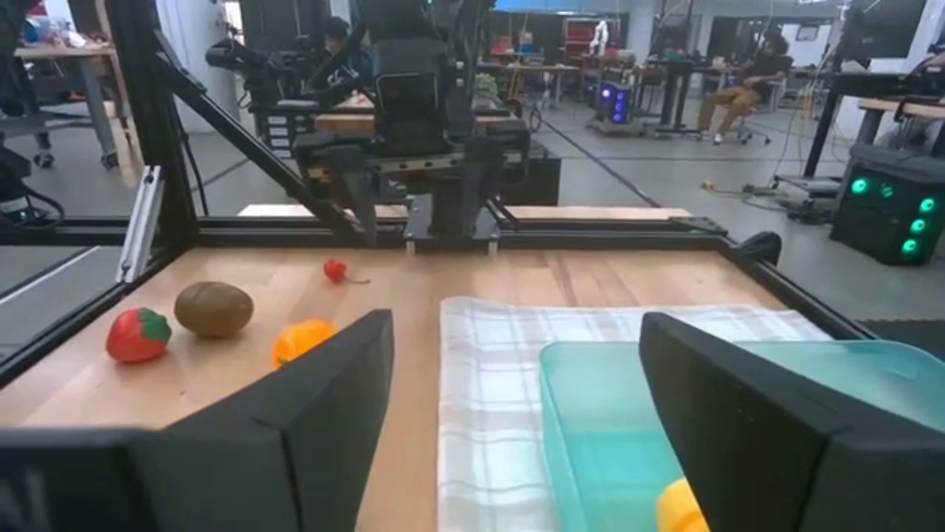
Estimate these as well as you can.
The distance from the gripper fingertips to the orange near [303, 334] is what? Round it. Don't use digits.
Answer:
Twenty-nine centimetres.
